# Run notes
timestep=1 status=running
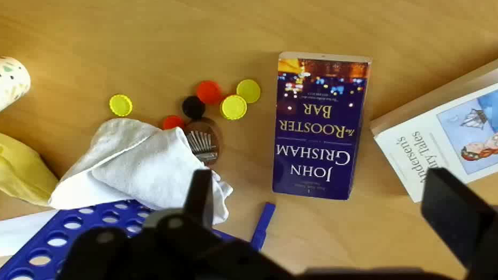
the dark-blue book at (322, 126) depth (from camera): 49.1 centimeters.
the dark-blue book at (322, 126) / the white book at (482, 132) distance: 18.2 centimeters.
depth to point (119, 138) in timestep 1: 53.5 centimeters.
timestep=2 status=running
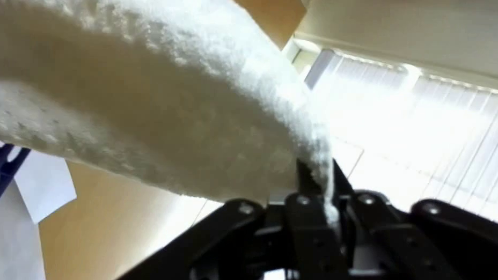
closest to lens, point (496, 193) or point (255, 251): Point (255, 251).
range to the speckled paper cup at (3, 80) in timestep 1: 52.1 centimeters.
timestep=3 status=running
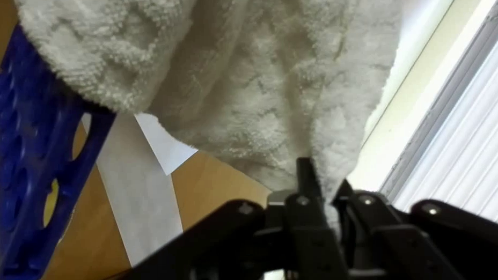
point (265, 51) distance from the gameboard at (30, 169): 10.7 centimeters.
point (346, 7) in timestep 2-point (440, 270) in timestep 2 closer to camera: Point (440, 270) in timestep 2.
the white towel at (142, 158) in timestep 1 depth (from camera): 50.7 centimeters.
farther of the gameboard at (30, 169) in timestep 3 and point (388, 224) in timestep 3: The gameboard at (30, 169) in timestep 3.
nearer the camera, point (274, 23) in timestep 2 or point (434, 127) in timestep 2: Point (434, 127) in timestep 2.
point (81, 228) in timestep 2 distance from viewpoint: 68.1 centimeters.
